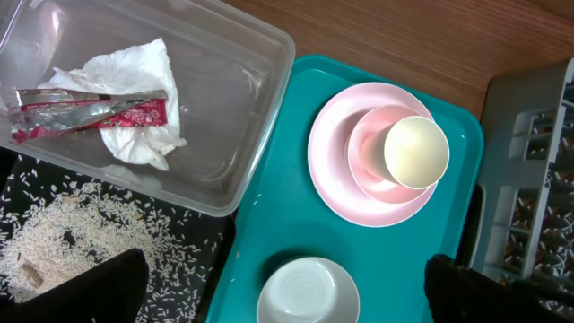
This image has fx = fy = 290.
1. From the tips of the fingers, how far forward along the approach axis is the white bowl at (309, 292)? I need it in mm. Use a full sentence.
Moving straight along its axis, the tool tip reaches the level of the white bowl after 191 millimetres.
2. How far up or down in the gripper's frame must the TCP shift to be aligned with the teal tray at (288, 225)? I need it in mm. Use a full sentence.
The TCP, moving up or down in the gripper's frame to center on the teal tray at (288, 225), needs to go 165 millimetres down.
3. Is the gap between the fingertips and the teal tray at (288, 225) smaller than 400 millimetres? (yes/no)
Yes
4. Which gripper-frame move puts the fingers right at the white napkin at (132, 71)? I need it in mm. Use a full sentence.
The arm brings its fingertips to the white napkin at (132, 71) by translating the gripper 172 millimetres left, 22 millimetres up and 259 millimetres forward.
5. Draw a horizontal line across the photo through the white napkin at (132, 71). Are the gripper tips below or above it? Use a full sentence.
The gripper tips appear below the white napkin at (132, 71) in the photo.
